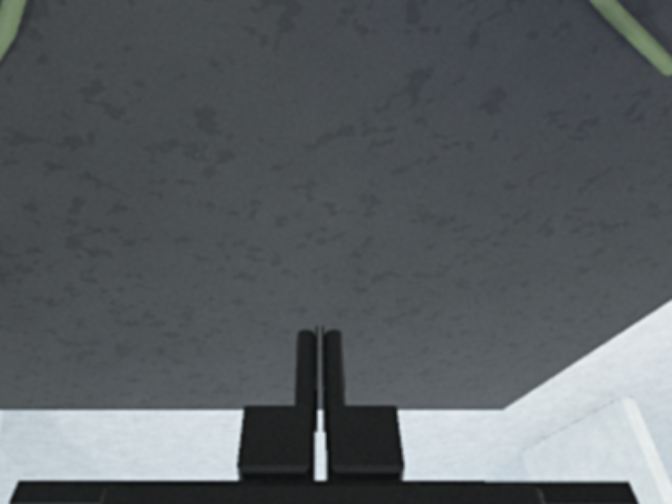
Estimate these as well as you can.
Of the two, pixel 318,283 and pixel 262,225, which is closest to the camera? pixel 262,225
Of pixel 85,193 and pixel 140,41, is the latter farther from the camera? No.
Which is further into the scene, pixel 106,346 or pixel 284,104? pixel 106,346
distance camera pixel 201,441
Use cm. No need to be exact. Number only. 259
